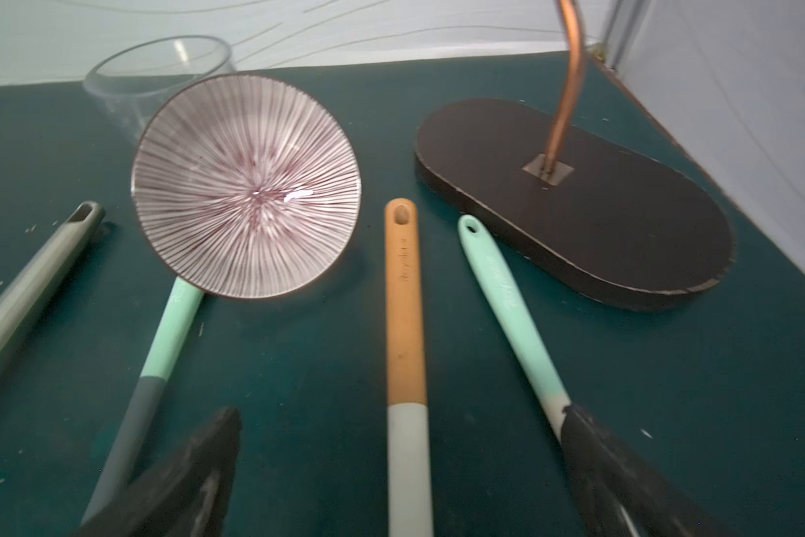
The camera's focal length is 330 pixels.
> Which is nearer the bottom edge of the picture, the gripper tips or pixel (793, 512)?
Pixel (793, 512).
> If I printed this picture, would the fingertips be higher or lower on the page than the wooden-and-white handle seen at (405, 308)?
Lower.
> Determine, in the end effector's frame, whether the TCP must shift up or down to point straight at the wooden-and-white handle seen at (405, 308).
Down.
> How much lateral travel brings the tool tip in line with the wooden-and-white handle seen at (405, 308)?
0.4 centimeters to the right.
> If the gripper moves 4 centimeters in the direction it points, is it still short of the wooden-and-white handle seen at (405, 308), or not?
Yes.
